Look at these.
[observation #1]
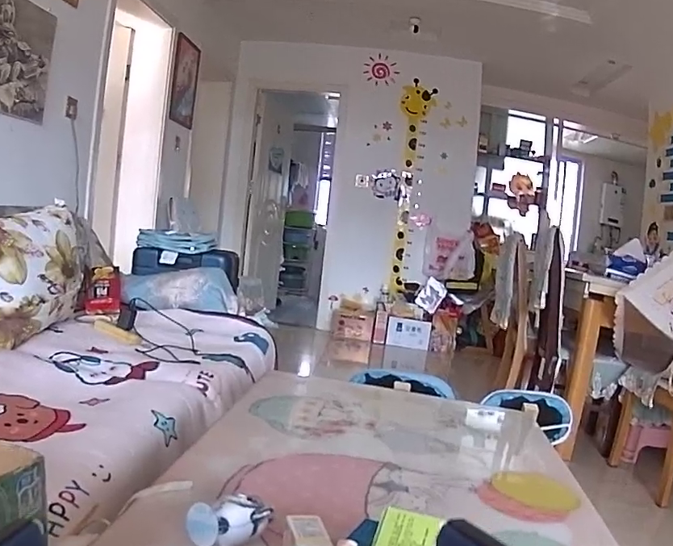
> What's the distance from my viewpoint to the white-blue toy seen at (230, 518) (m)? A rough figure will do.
0.5 metres
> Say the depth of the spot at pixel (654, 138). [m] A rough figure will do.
3.3 metres
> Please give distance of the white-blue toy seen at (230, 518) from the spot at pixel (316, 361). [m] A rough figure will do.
3.3 metres
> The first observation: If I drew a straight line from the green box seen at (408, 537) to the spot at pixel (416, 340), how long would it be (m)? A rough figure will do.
4.0 metres
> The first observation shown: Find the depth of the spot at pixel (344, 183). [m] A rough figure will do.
4.6 metres
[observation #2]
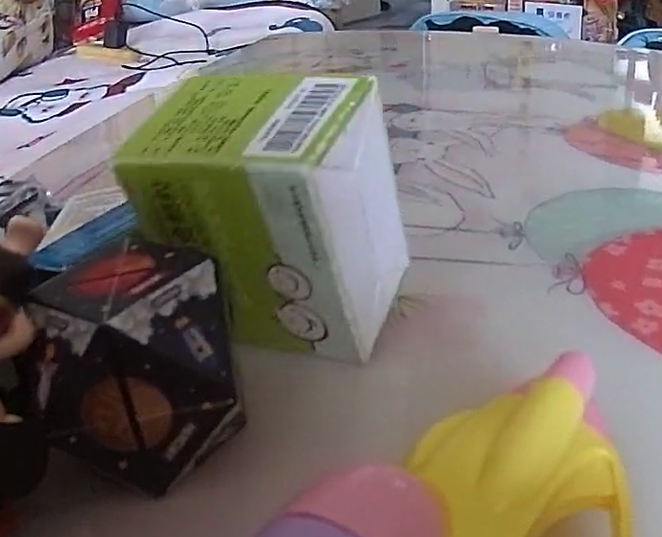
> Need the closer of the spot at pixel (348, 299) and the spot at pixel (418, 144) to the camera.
the spot at pixel (348, 299)
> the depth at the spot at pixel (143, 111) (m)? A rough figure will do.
0.6 metres
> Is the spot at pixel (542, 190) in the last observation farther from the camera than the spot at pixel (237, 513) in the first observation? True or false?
false
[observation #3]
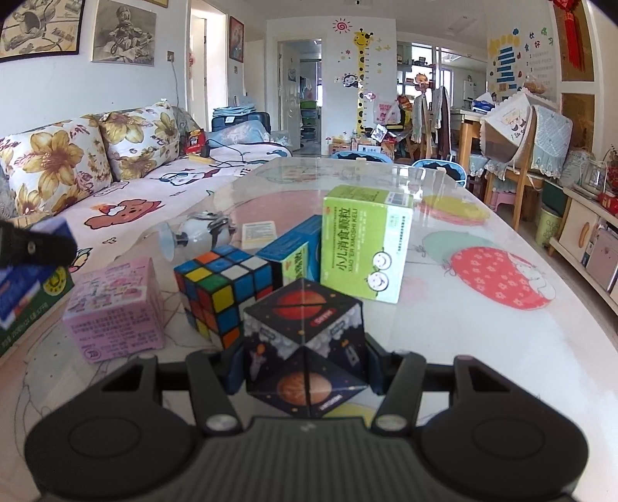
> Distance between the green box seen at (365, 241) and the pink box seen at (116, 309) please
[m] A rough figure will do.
0.2 metres
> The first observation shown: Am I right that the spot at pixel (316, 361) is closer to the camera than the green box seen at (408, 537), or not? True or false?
false
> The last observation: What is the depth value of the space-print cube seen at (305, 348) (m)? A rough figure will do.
0.1 metres
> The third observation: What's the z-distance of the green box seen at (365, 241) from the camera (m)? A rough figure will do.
0.2 metres
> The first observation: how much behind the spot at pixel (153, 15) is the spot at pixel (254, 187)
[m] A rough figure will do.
1.9 metres
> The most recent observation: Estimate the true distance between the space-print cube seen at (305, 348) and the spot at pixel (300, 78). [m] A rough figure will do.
5.5 metres
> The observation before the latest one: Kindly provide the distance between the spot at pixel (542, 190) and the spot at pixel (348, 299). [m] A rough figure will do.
0.2 metres
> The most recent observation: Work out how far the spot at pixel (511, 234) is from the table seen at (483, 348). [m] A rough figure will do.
0.3 metres
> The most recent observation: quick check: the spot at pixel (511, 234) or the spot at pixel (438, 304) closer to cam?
the spot at pixel (438, 304)
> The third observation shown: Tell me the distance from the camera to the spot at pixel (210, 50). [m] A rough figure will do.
2.2 metres
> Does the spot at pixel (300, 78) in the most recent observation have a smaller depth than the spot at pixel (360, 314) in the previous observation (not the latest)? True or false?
false
